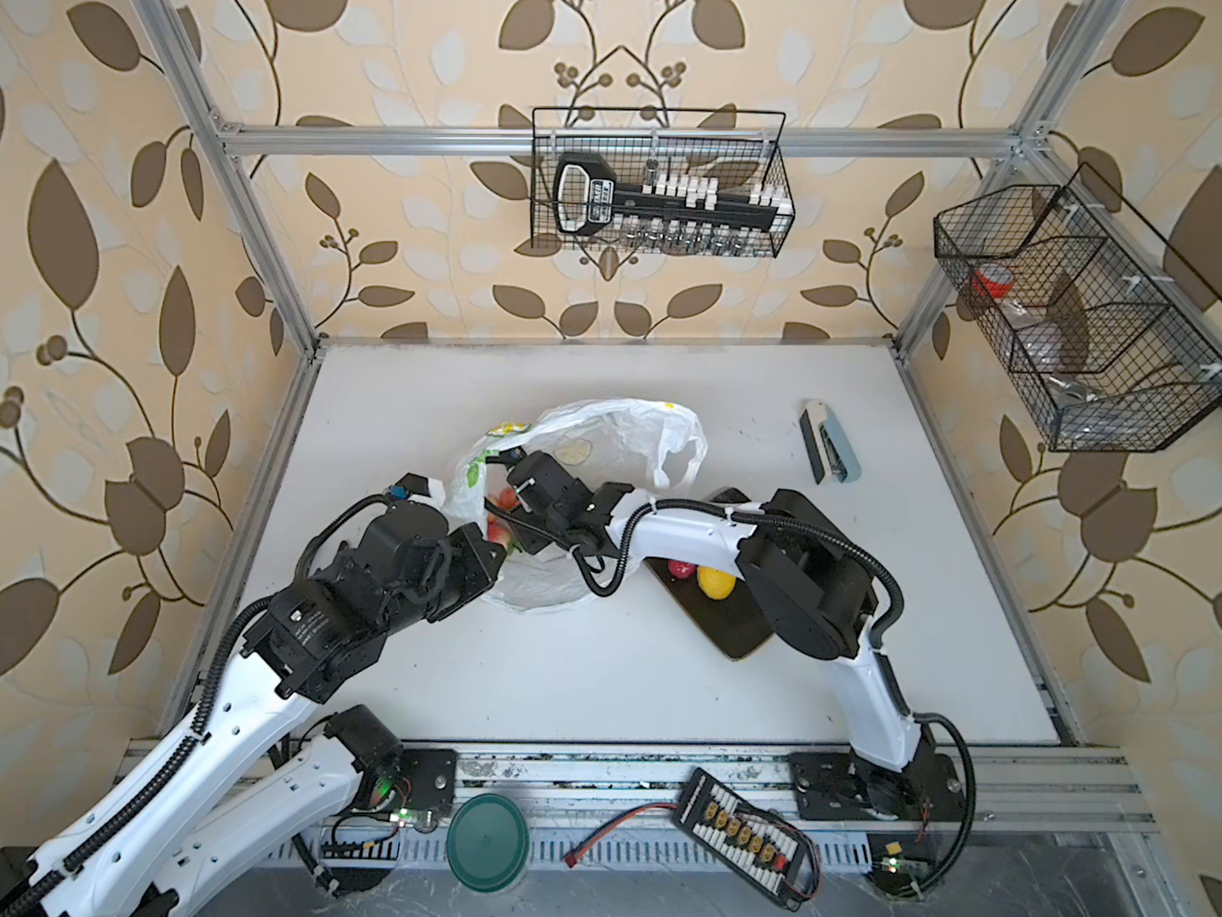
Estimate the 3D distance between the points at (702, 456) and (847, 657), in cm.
31.9
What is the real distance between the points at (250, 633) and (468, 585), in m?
0.204
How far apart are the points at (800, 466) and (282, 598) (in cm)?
82.9
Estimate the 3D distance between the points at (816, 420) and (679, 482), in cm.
38.8
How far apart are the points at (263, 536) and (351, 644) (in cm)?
58.3
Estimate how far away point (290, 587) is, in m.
0.518
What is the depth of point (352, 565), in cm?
52.7
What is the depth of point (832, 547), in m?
0.557
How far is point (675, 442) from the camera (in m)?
0.749
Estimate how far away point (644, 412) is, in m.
0.766
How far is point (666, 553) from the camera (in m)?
0.632
